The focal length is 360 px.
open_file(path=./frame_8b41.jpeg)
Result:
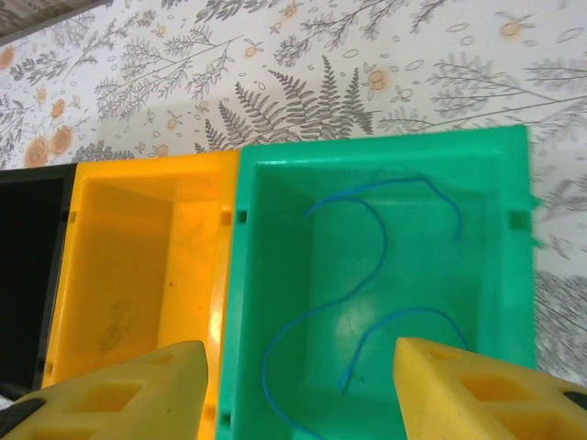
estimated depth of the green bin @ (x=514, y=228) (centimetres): 12.3
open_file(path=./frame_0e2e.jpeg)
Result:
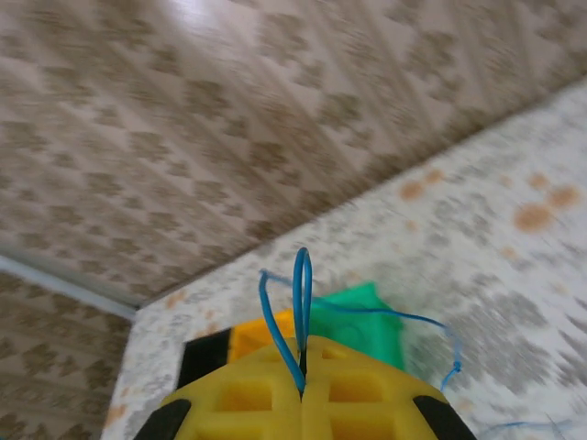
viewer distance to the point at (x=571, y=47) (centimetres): 45.7
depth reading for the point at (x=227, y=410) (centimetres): 6.4
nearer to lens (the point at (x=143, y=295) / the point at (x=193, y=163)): point at (x=193, y=163)
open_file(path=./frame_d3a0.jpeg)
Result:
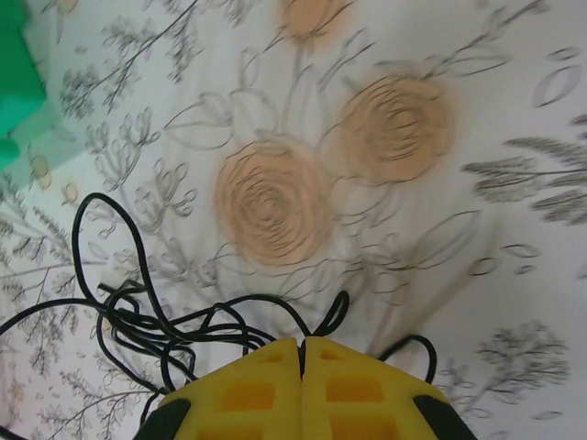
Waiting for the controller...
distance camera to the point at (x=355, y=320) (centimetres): 10.3
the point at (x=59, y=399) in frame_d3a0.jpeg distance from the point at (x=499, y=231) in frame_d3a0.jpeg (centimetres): 21.0
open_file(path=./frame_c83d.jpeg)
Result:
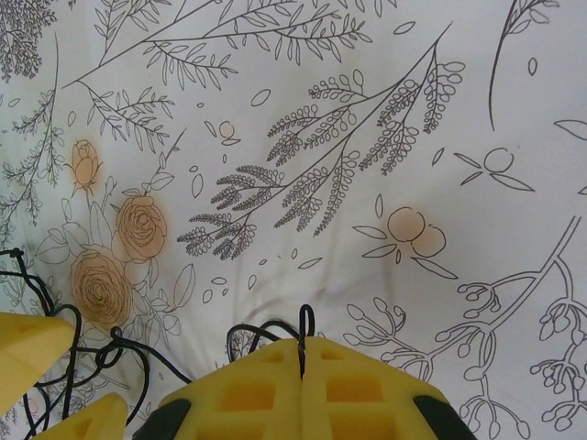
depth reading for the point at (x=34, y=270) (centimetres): 17.7
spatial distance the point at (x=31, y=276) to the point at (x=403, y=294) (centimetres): 18.0
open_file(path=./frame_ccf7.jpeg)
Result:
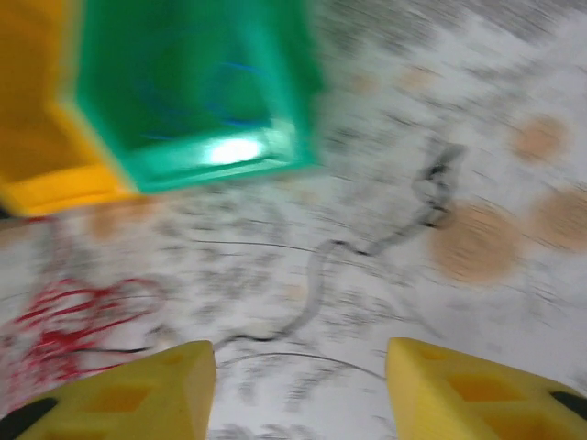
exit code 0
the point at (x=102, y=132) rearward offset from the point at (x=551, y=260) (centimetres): 4.1
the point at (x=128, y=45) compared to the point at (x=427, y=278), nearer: point at (x=427, y=278)
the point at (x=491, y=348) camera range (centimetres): 15.8
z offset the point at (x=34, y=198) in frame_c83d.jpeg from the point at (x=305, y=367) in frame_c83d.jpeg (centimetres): 9.5
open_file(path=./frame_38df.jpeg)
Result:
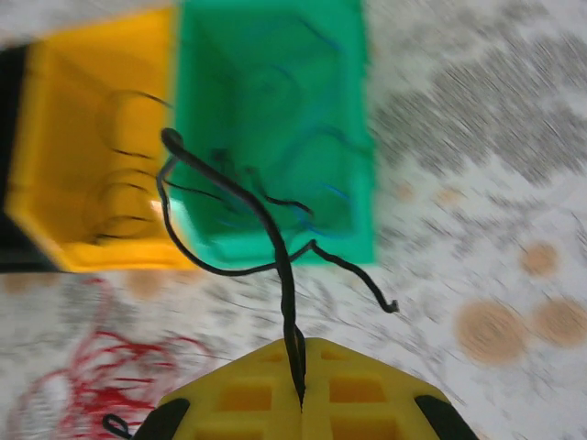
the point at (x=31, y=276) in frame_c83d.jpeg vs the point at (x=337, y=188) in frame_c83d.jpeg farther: point at (x=31, y=276) in frame_c83d.jpeg
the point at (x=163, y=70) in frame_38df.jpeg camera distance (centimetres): 30.0
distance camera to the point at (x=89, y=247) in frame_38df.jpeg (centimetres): 26.4
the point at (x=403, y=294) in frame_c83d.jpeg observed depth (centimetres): 10.8
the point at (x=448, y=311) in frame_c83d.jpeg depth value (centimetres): 10.4
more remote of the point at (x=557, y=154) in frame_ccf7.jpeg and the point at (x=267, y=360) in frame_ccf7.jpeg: point at (x=267, y=360) in frame_ccf7.jpeg
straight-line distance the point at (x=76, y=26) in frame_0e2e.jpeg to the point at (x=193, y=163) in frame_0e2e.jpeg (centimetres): 24.5
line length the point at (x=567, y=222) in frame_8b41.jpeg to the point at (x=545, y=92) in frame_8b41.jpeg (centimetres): 7.2
